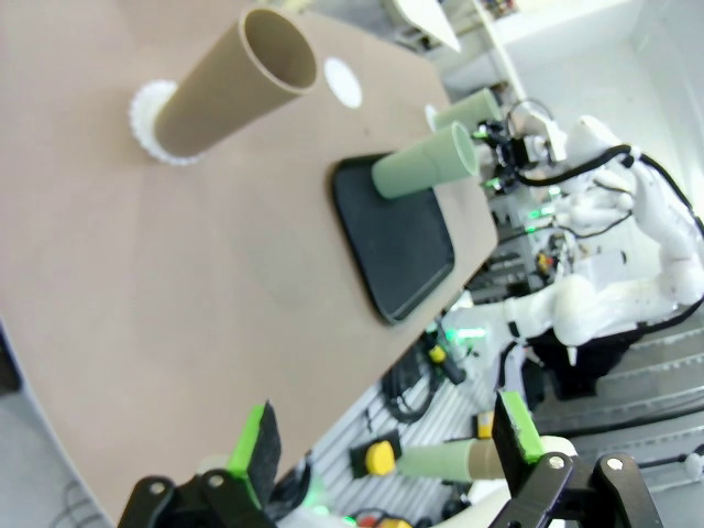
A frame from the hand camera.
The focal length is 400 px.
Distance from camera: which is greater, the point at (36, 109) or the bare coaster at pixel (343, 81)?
the bare coaster at pixel (343, 81)

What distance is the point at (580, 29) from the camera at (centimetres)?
about 268.5 centimetres

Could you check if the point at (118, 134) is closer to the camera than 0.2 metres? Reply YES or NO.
NO

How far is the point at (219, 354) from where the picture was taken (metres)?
about 0.401 metres

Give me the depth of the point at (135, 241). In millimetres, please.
about 341 millimetres

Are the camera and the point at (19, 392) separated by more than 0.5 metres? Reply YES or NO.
NO

